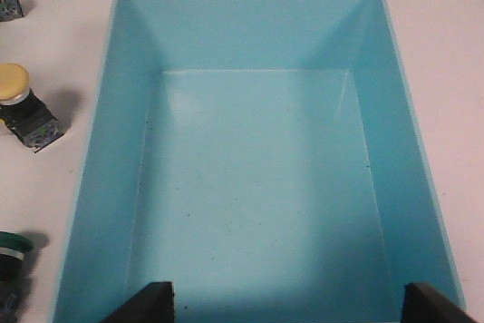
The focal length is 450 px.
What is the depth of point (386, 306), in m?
0.36
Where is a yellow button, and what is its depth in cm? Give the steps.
Pixel: (13, 74)
Edge pixels: (14, 63), (14, 97)
Size in pixels = 97 − 63 = 34 px
Actual size ≈ 2.9 cm
Distance from the camera = focal length × actual size / size in pixels = 450 × 2.9 / 34 = 38.4 cm
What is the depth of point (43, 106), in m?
0.40
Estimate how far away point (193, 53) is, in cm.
46.0
